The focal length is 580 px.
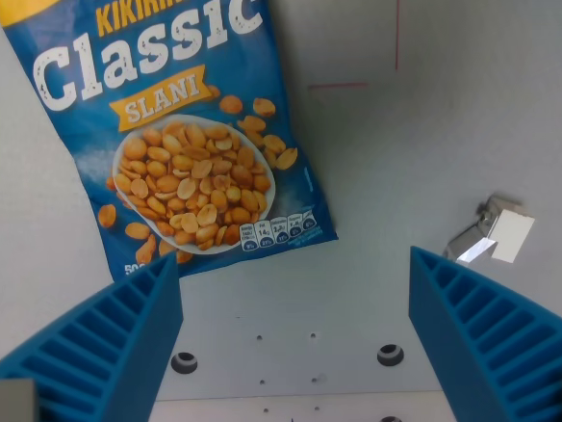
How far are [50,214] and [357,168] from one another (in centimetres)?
19.2

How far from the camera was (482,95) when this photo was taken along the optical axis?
334 mm

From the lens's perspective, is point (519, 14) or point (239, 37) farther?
point (519, 14)

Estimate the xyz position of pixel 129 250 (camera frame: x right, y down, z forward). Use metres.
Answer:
(-0.092, 0.024, 0.355)

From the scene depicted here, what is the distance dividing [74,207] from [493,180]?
0.26 m

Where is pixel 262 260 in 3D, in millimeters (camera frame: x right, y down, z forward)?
(-12, 32, 376)

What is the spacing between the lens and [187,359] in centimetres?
41.0

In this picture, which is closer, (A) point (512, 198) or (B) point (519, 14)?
(B) point (519, 14)

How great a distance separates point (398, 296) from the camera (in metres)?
0.39

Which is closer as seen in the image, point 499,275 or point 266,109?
point 266,109

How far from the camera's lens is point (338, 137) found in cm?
34.4

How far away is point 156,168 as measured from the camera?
0.32 m

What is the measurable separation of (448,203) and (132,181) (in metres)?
0.19

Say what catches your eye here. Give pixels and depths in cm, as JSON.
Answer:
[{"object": "blue peanut bag", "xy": [185, 130], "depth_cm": 30.7}]

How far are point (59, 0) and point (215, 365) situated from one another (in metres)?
0.25

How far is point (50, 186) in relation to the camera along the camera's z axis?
0.36 metres

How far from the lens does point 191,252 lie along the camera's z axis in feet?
1.14

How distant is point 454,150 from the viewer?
1.140 ft
